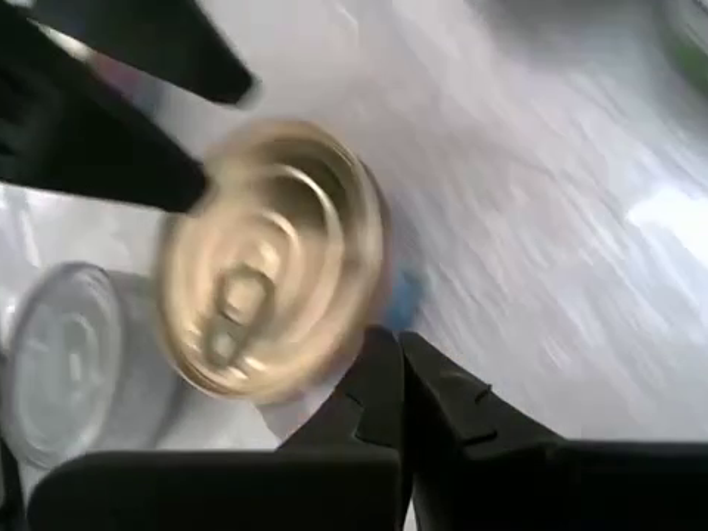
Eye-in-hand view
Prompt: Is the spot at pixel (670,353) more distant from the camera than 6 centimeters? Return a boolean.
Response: True

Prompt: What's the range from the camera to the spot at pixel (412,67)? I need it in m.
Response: 0.181 meters

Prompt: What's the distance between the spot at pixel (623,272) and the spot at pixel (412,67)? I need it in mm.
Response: 104 millimeters

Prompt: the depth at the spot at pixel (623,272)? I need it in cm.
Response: 13.3 centimeters

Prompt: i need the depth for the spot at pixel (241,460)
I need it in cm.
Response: 3.6 centimeters

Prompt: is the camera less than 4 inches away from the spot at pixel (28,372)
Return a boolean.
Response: False

